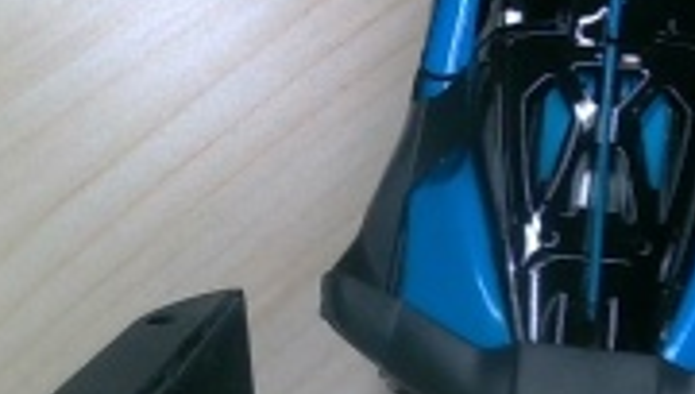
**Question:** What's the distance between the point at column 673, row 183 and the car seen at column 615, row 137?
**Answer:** 11 mm

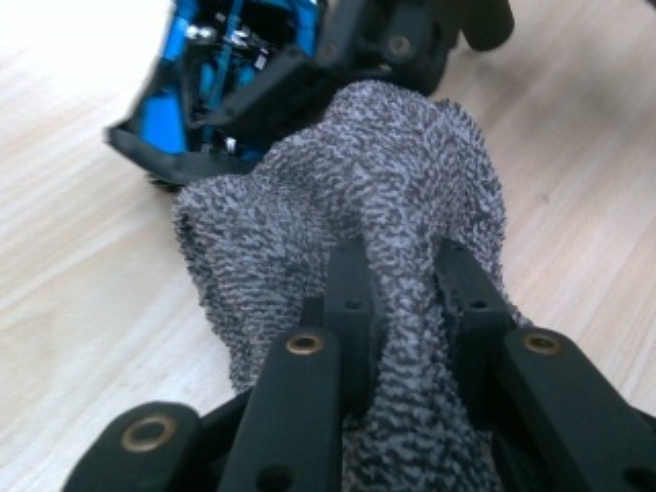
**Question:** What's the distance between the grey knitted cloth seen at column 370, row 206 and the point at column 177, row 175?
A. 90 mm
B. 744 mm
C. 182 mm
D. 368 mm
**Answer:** A. 90 mm

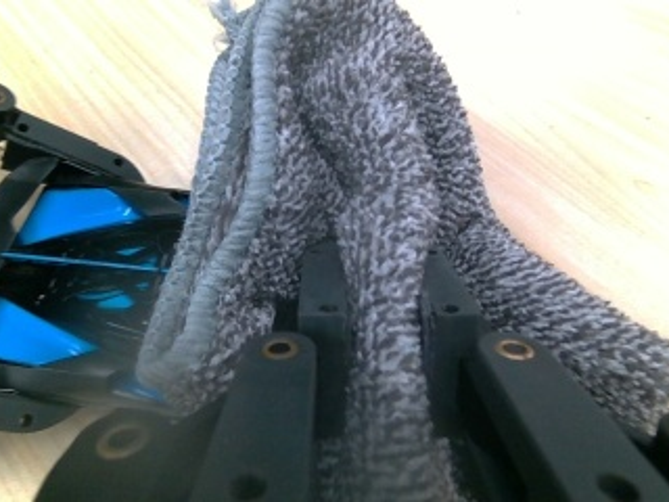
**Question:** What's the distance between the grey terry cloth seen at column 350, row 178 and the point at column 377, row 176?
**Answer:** 6 mm

